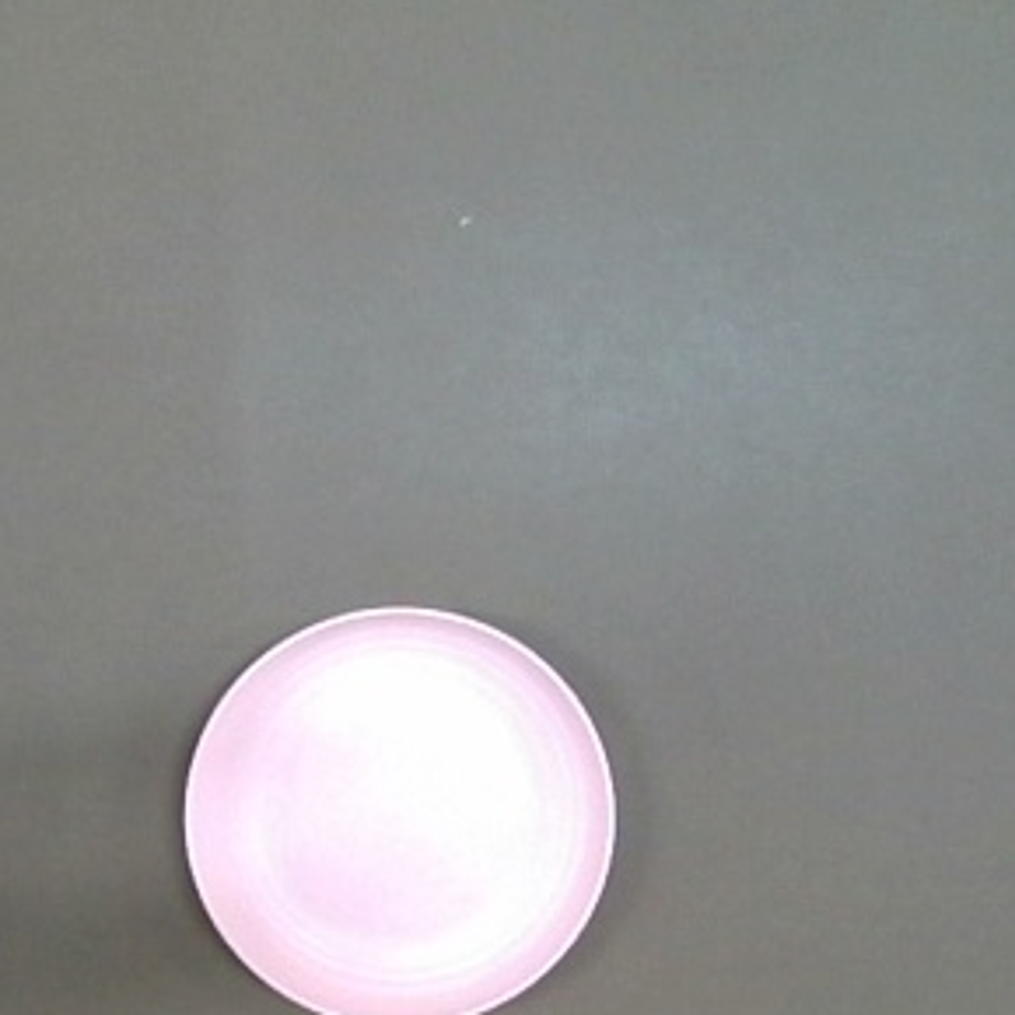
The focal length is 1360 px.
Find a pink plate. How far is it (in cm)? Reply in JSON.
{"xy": [400, 796], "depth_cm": 63.1}
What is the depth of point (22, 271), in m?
0.610
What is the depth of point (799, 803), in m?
0.639
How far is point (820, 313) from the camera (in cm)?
60.8
